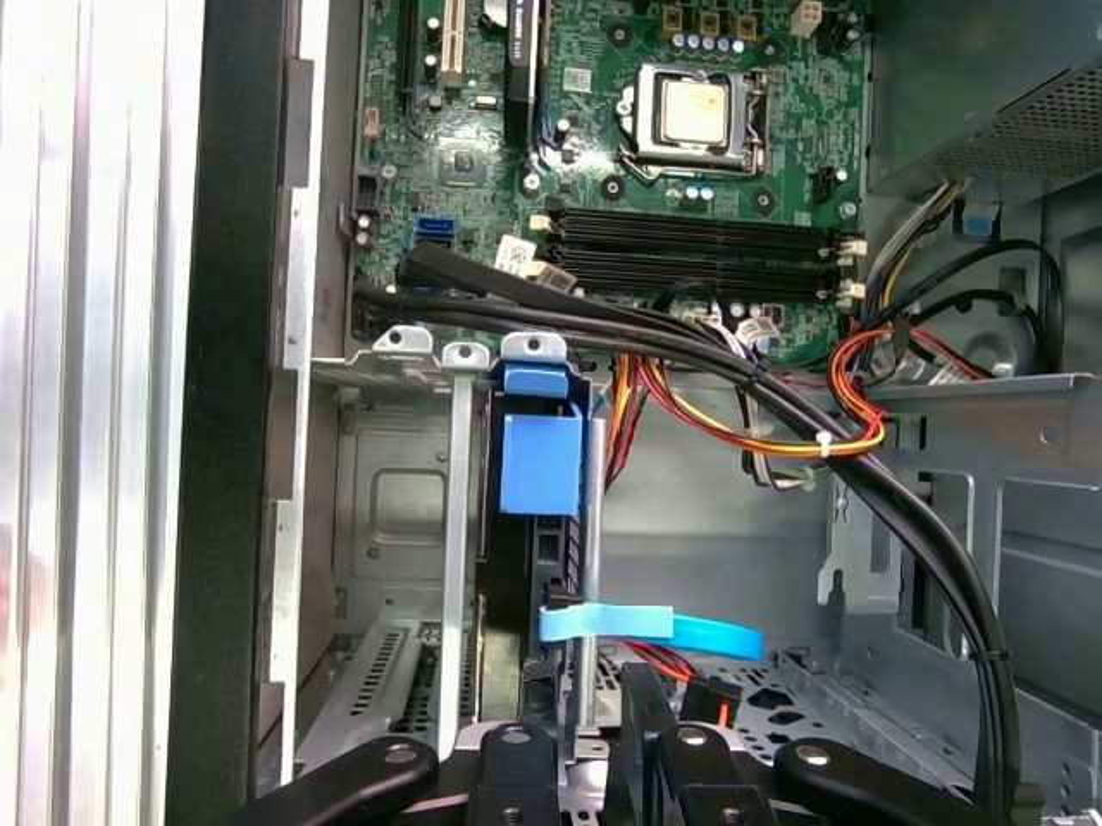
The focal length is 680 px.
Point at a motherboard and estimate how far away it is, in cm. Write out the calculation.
Pixel: (651, 150)
Endpoints: (357, 164), (860, 183)
Size in the image = √((860 − 357)² + (183 − 164)²) = 503 px
True size ≈ 24.6 cm
Depth = focal length × true size / size in the image = 680 × 24.6 / 503 = 33.3 cm
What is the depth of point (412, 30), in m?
0.313
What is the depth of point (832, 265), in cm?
32.7
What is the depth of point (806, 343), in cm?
33.5
